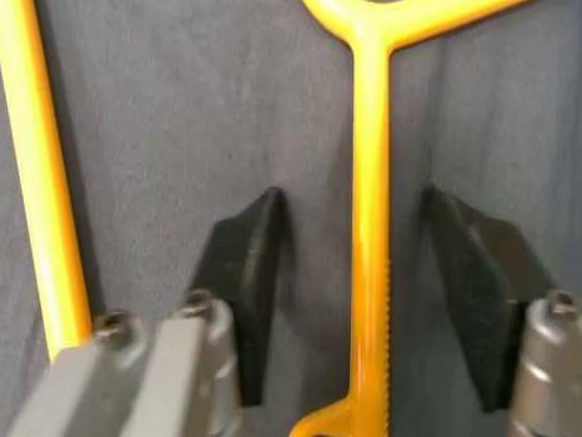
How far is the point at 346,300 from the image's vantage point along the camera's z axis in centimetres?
14.3

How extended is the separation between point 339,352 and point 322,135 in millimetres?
58

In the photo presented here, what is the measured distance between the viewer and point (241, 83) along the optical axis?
14.4 cm

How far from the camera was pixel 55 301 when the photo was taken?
0.440 ft

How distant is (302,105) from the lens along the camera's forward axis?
143mm

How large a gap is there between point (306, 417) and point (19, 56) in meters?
0.131

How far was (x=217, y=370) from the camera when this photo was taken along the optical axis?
0.087 meters

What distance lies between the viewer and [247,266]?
0.320 ft

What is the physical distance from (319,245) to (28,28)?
0.110 metres

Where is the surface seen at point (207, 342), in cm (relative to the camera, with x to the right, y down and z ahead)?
(-1.7, 1.9, 8.3)

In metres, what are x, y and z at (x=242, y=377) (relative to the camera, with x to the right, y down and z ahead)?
(-0.011, 0.028, 0.094)

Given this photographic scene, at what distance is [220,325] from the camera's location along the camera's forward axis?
8.5 centimetres

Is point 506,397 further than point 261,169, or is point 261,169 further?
point 261,169

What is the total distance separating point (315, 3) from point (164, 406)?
0.109 m

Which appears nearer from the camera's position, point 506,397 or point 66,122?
point 506,397

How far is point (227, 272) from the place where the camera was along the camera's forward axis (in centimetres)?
9.7

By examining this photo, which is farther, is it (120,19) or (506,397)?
(120,19)
